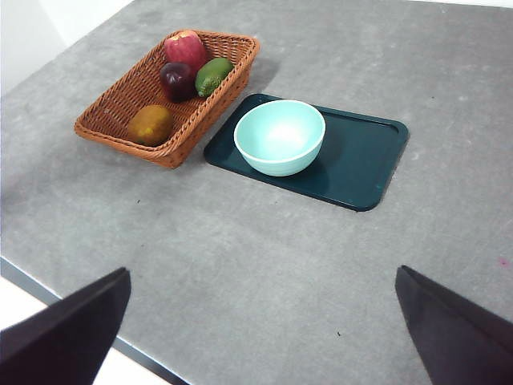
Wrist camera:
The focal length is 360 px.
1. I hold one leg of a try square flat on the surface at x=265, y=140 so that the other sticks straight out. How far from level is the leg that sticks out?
40°
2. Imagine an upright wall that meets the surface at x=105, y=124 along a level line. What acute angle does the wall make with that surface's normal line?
70°
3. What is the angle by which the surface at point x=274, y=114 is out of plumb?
27°
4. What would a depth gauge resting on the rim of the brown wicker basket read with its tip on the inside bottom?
0.053 metres
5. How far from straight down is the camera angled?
39°
